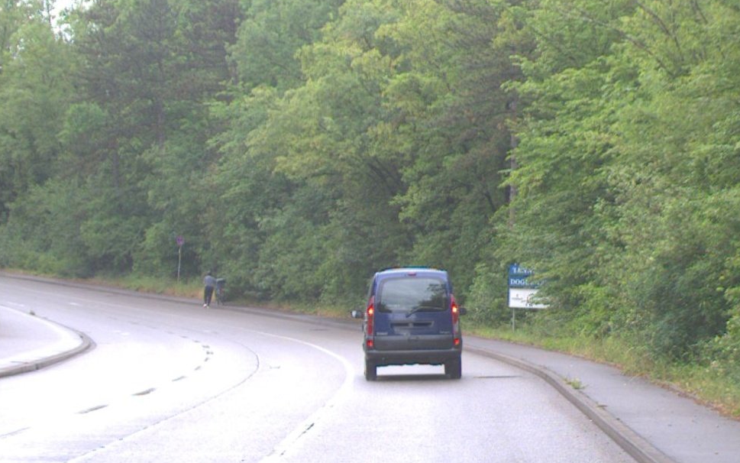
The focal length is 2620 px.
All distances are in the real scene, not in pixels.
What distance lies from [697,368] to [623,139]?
17055 mm

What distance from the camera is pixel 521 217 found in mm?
67535

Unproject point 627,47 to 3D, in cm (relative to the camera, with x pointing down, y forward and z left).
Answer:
(-438, 6285, -618)

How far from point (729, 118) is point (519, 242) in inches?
1321

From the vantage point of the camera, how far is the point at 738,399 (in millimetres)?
30836

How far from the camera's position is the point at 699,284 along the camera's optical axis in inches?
1473

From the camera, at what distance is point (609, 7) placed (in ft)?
209

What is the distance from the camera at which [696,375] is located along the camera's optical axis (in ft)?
122

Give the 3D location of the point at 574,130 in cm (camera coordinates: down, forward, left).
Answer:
(-243, 6341, -496)

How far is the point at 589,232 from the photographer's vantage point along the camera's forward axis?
208 ft

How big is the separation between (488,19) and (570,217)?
9.49 metres

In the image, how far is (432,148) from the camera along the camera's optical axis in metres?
79.4

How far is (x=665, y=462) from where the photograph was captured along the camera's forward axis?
72.0 feet

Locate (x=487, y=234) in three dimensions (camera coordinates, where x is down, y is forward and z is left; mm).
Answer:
(74, 78970, -3559)

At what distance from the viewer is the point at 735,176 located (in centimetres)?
4335
